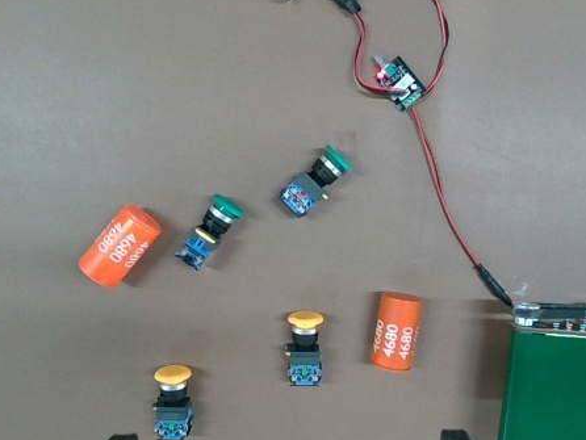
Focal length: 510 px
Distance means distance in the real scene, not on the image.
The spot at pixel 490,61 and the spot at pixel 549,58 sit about 6.6 centimetres from each other.
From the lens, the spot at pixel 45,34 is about 56.3 centimetres away.
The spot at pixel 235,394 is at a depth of 58.1 centimetres.
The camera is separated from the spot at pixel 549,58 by 54.6 centimetres.
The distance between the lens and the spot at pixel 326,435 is 58.0 centimetres.
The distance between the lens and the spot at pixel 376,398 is 57.6 centimetres.
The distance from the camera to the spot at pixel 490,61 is 54.9 centimetres.
